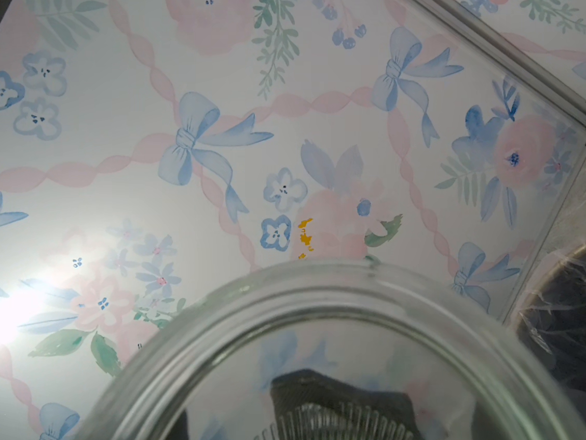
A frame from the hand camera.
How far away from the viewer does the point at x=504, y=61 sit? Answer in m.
0.603 m
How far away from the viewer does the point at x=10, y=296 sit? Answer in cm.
61.2 cm
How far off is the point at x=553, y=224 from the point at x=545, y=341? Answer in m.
0.440 m
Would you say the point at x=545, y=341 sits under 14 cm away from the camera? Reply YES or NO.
NO
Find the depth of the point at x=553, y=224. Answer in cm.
60.0 cm
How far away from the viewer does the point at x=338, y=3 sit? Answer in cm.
59.5 cm
